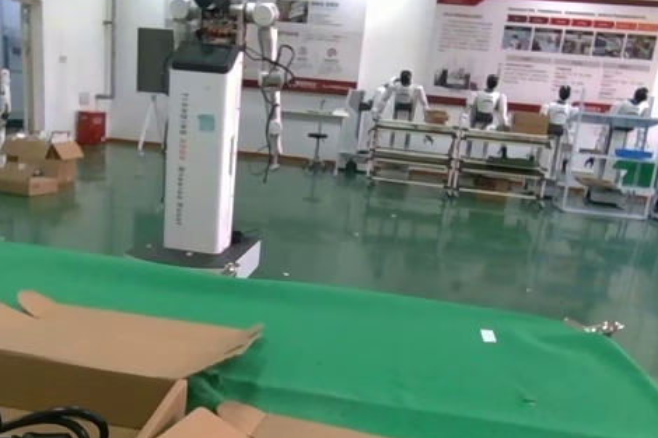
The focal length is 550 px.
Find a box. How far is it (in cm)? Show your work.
Location: (525, 123)
Edges: (512, 121), (548, 125)
Span in pixels = sqrt((548 - 512)^2 + (125 - 121)^2) = 36 px
Physical span ≈ 36.3 cm
Depth = focal length * physical span / span in pixels = 550 * 36.3 / 36 = 554.6 cm
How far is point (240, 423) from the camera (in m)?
0.463
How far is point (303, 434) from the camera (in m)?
0.462
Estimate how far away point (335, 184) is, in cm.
601.4
